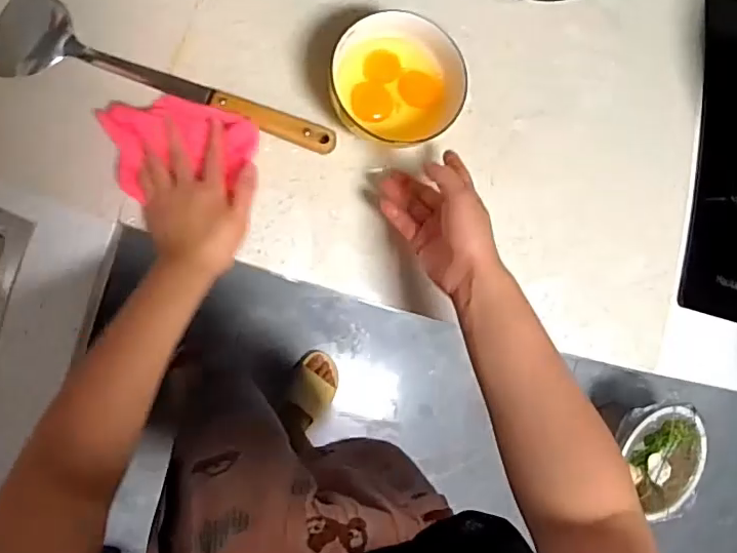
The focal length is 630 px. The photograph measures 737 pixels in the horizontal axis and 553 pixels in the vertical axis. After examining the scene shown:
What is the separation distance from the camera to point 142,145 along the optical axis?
1.825 feet

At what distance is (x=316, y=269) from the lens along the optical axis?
1.941ft

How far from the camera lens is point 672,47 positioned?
69.3cm

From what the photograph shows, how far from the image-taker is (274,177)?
0.59 m

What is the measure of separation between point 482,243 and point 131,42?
1.289 feet

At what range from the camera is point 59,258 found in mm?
540

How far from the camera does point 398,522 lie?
1.707 feet

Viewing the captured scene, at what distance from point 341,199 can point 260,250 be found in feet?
0.31

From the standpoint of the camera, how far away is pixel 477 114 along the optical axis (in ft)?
2.06

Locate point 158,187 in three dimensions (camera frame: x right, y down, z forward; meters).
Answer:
(-0.192, -0.079, 0.551)

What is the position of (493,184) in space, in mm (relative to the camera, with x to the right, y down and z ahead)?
(128, -89, 631)

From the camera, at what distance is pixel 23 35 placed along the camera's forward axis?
0.54 meters

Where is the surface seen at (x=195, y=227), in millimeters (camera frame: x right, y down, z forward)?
(-147, -40, 524)

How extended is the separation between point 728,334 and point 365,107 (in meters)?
0.52

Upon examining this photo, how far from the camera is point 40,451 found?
35.8 cm
